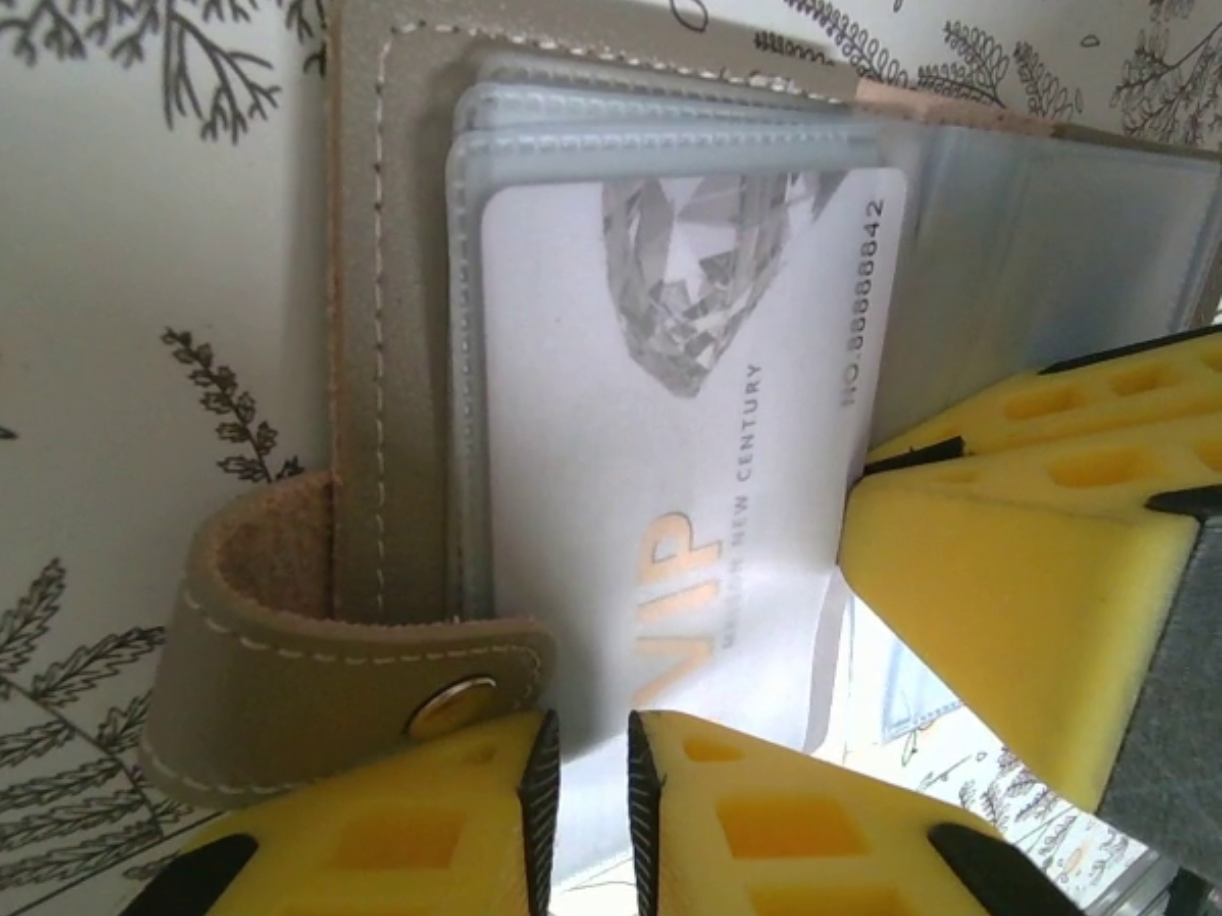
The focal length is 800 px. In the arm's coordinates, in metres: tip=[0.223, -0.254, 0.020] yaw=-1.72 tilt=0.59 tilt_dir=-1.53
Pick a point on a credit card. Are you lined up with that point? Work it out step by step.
Credit card: at (672, 433)
Spot straight below the gripper: (585, 739)
Error right in the picture ≈ 0.010 m
Error up in the picture ≈ 0.037 m
Picture right, in the arm's axes = (cos(yaw), sin(yaw)) = (cos(-1.72), sin(-1.72)) = (-0.149, -0.989)
Picture up, in the arm's axes = (-sin(yaw), cos(yaw)) = (0.989, -0.149)
Move = error right * picture right + error up * picture up = 0.010 * (-0.149, -0.989) + 0.037 * (0.989, -0.149) = (0.035, -0.015) m
New position = tip + move = (0.223, -0.254) + (0.035, -0.015) = (0.258, -0.269) m
Distance to move = sqrt(0.035^2 + (-0.015)^2) = 0.038 m
Lined up (within 0.02 m)? 0.038 >= 0.02, so no
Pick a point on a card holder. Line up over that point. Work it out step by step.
Card holder: at (390, 331)
Spot straight below the gripper: (585, 739)
Error right in the picture ≈ -0.019 m
Error up in the picture ≈ 0.051 m
Picture right, in the arm's axes = (cos(yaw), sin(yaw)) = (cos(-1.72), sin(-1.72)) = (-0.149, -0.989)
Picture up, in the arm's axes = (-sin(yaw), cos(yaw)) = (0.989, -0.149)
Move = error right * picture right + error up * picture up = -0.019 * (-0.149, -0.989) + 0.051 * (0.989, -0.149) = (0.053, 0.011) m
New position = tip + move = (0.223, -0.254) + (0.053, 0.011) = (0.276, -0.243) m
Distance to move = sqrt(0.053^2 + 0.011^2) = 0.054 m
Already lined up (within 0.02 m)? 0.054 >= 0.02, so no
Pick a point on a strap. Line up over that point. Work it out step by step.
Strap: at (286, 659)
Spot straight below the gripper: (585, 739)
Error right in the picture ≈ -0.033 m
Error up in the picture ≈ 0.026 m
Picture right, in the arm's axes = (cos(yaw), sin(yaw)) = (cos(-1.72), sin(-1.72)) = (-0.149, -0.989)
Picture up, in the arm's axes = (-sin(yaw), cos(yaw)) = (0.989, -0.149)
Move = error right * picture right + error up * picture up = -0.033 * (-0.149, -0.989) + 0.026 * (0.989, -0.149) = (0.031, 0.029) m
New position = tip + move = (0.223, -0.254) + (0.031, 0.029) = (0.254, -0.225) m
Distance to move = sqrt(0.031^2 + 0.029^2) = 0.042 m
Already lined up (within 0.02 m)? 0.042 >= 0.02, so no
